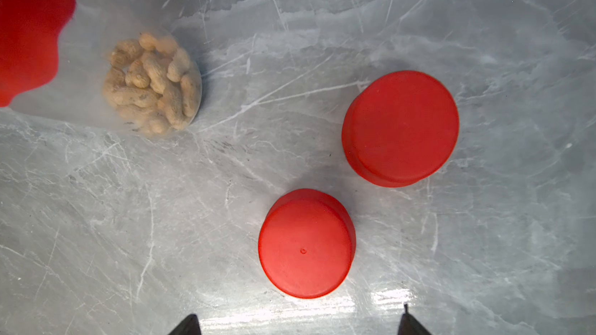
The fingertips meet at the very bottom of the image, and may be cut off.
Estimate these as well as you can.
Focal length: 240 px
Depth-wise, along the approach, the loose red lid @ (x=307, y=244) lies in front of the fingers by 6.9 centimeters.
